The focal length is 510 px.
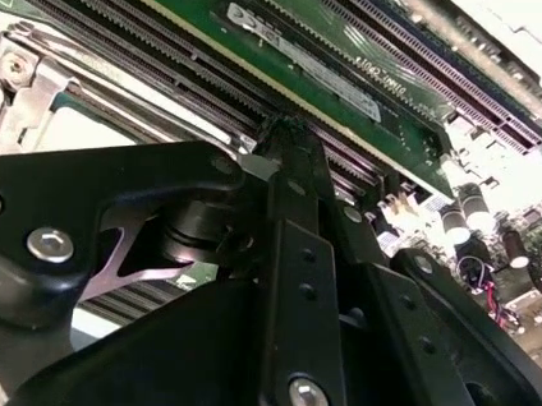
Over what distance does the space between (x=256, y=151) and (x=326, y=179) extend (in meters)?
0.03

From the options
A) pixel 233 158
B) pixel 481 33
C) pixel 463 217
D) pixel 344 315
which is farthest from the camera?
pixel 463 217

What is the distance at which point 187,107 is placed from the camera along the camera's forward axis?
0.16 m

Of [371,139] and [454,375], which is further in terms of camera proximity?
[371,139]

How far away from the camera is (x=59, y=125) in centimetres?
15.5

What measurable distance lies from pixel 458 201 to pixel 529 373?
82mm

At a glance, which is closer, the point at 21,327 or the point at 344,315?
the point at 21,327

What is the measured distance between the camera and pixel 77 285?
73mm

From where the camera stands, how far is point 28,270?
0.07m

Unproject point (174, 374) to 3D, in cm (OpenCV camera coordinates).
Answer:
(-1.3, 2.3, 6.8)

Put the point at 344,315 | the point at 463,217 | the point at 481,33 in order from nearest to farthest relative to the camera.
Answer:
the point at 481,33 < the point at 344,315 < the point at 463,217

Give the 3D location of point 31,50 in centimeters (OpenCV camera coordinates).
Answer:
(-6.9, -4.4, 14.2)

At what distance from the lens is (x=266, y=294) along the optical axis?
0.268 ft

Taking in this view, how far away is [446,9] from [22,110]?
13.4 centimetres

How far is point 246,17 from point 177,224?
0.05m

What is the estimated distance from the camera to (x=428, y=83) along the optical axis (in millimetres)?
136

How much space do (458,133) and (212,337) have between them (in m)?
0.11

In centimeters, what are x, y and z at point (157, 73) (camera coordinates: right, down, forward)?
(-3.3, -3.8, 14.6)

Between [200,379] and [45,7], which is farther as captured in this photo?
[45,7]

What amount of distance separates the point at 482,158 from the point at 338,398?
4.68 inches

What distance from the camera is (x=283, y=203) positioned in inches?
4.36

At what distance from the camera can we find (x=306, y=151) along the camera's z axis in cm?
14.5

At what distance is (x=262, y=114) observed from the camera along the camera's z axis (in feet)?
0.51
